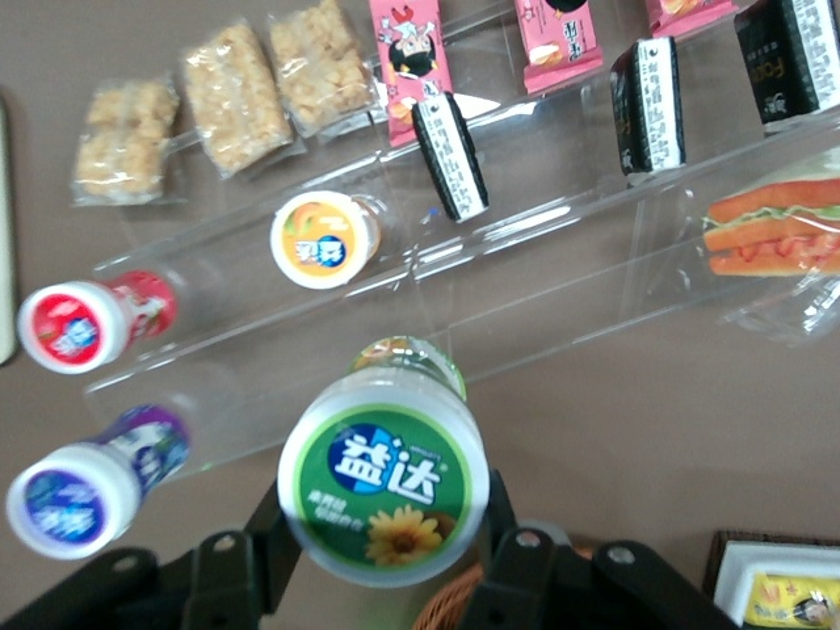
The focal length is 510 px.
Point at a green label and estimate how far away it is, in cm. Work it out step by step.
Location: (385, 477)
Endpoints: (295, 486), (470, 486)
Size in pixels = 470 − 295 = 175 px
True size ≈ 4.4 cm
Distance from the camera = focal length × true size / size in pixels = 510 × 4.4 / 175 = 12.8 cm
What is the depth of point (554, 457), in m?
0.488
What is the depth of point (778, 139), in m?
0.289
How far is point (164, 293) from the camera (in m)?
0.369
